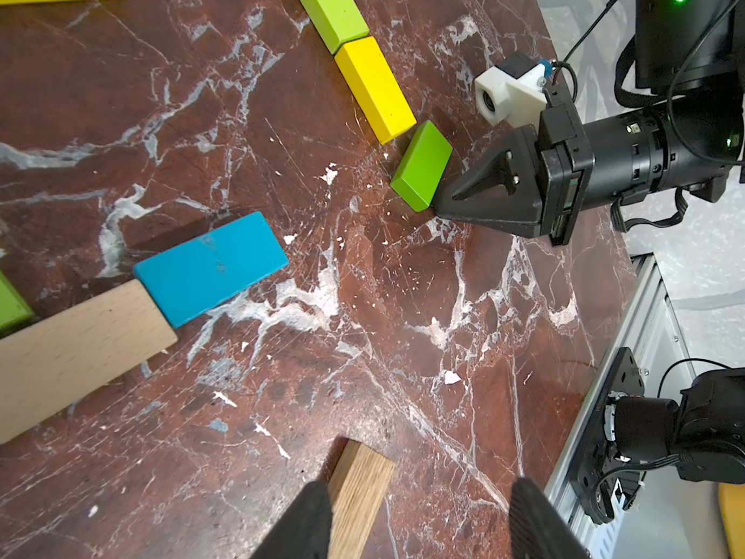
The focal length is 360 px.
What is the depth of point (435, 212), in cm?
28.9
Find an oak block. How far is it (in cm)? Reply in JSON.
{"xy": [359, 509], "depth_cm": 20.0}
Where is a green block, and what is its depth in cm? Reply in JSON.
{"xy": [421, 166], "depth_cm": 26.6}
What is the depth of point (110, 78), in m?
0.17
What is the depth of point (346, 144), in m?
0.24
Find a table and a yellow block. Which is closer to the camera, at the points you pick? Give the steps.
Table: at (465, 317), depth ≈ 29.7 cm
Yellow block: at (375, 88), depth ≈ 24.7 cm
Compare the depths: 24.7 < 29.7
Closer: yellow block
